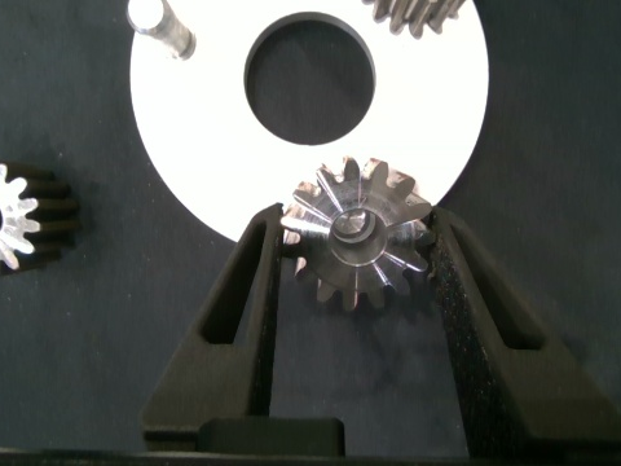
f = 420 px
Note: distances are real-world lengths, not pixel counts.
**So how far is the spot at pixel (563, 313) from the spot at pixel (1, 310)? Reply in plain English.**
About 237 mm.

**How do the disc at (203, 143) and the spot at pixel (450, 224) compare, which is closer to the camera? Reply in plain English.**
The spot at pixel (450, 224) is the nearer one.

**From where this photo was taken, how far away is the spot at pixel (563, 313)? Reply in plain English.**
Maybe 176 mm.

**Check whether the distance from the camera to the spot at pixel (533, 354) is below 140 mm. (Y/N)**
Y.

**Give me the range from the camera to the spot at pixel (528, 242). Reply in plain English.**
About 173 mm from the camera.

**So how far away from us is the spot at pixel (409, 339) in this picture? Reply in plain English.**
Approximately 176 mm.

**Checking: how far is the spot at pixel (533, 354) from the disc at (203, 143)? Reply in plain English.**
132 mm

